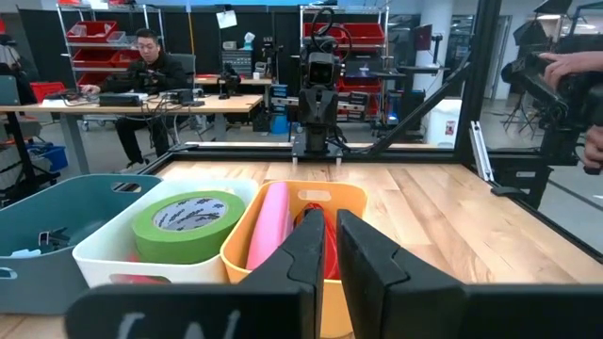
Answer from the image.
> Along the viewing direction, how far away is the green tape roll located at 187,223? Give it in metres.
0.326m
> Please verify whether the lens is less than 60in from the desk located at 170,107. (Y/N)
N
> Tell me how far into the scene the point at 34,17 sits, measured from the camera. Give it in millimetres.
3886mm
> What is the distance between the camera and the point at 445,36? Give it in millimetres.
3538mm
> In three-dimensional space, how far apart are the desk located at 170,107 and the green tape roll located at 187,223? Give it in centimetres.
185.6cm
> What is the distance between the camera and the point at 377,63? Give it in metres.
3.993m
